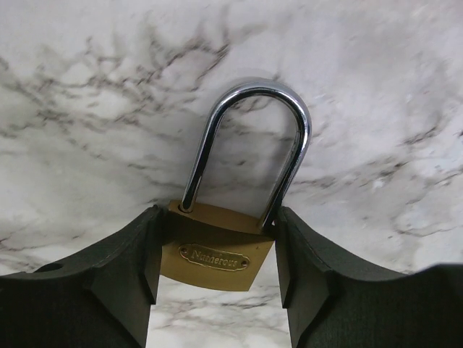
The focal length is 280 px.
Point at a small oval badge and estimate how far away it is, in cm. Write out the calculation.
Position in the image: (197, 254)
Endpoints: (179, 250), (248, 265)
Size in pixels = sqrt((248 - 179)^2 + (265 - 250)^2) = 71 px
Actual size ≈ 3.7 cm
Depth = focal length * actual size / size in pixels = 280 * 3.7 / 71 = 14.6 cm
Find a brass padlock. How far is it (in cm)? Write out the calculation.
Position in the image: (215, 246)
Endpoints: (198, 286), (272, 80)
Size in pixels = sqrt((272 - 198)^2 + (286 - 80)^2) = 219 px
Actual size ≈ 11.0 cm
Depth = focal length * actual size / size in pixels = 280 * 11.0 / 219 = 14.1 cm
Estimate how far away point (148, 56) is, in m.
0.11
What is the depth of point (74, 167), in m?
0.14
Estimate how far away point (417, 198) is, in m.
0.15
